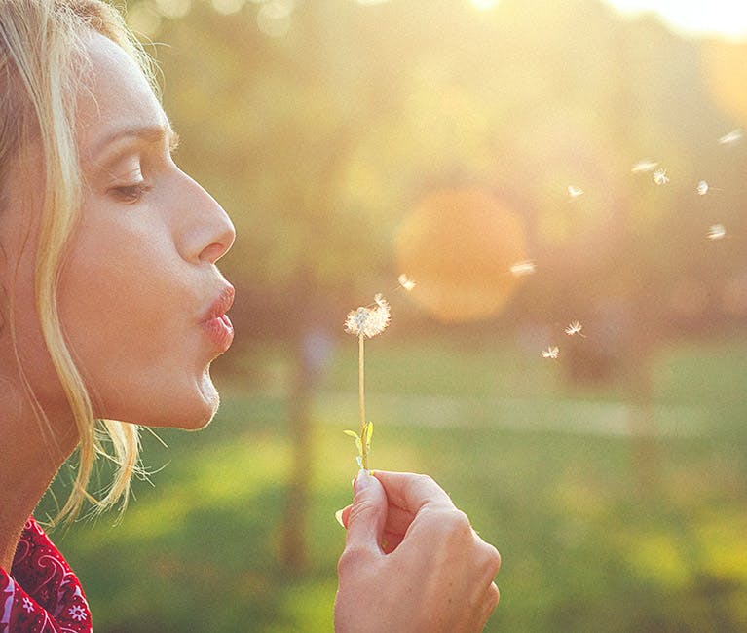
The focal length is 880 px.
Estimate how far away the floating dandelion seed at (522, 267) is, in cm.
228.3
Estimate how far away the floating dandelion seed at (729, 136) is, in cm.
235.0
